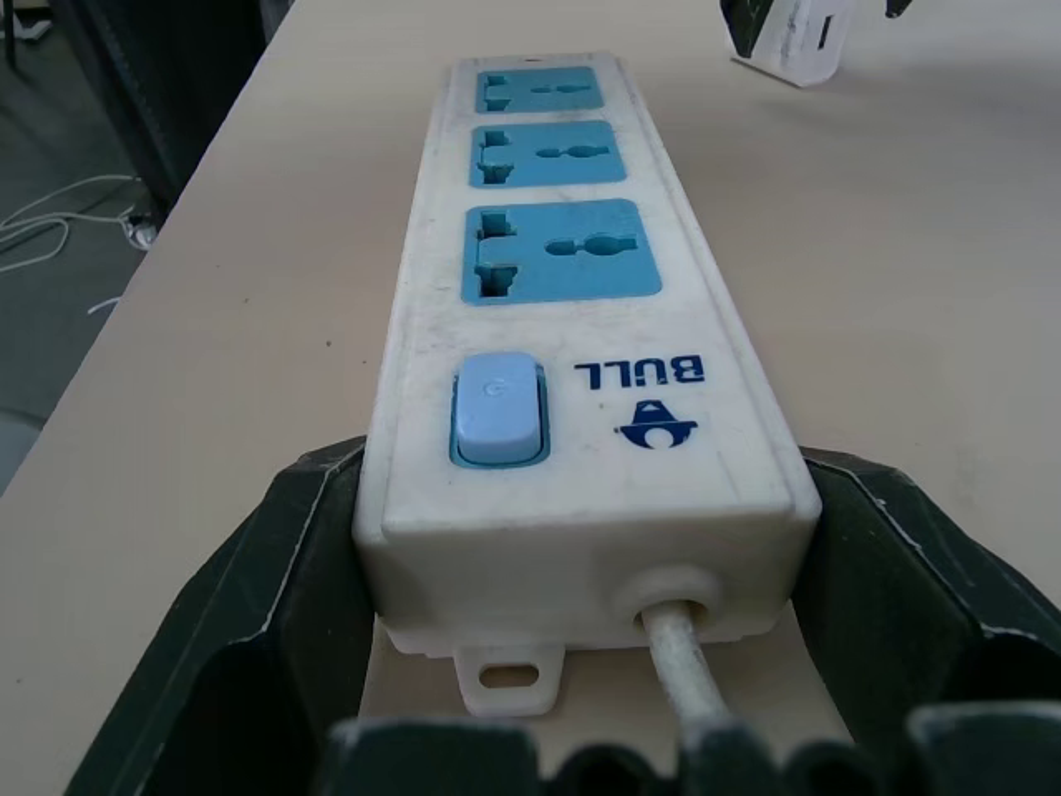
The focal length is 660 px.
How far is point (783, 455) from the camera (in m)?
0.079
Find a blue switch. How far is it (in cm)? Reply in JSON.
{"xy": [499, 408], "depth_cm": 8.3}
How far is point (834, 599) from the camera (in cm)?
7.6
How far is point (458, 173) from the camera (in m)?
0.139
